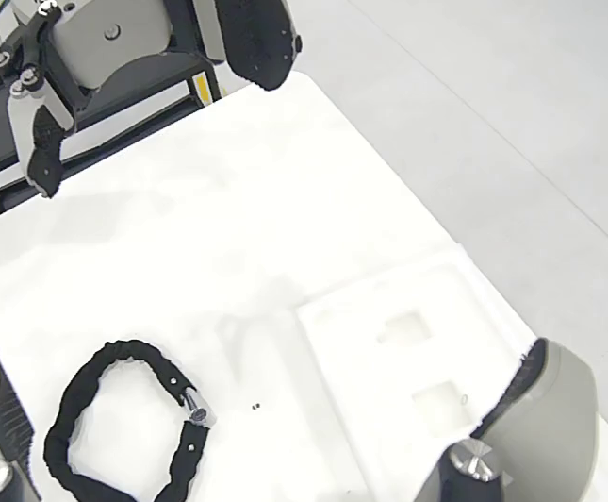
In this picture, how far from the camera is the foam block located at column 402, row 341?
Answer:
Roughly 50.0 centimetres
The foam block located at column 402, row 341 to the spot at pixel column 379, row 202, how far?
Answer:
Roughly 21.5 centimetres
i need the depth for the spot at pixel column 259, row 371
Answer:
Roughly 51.9 centimetres
Is the spot at pixel column 51, row 462 in front of the spot at pixel column 379, row 202, as seen from the camera? Reply YES or NO.
Answer:
YES
The spot at pixel column 210, row 78 to the spot at pixel column 354, row 59, how far?
Answer:
Roughly 85.2 centimetres
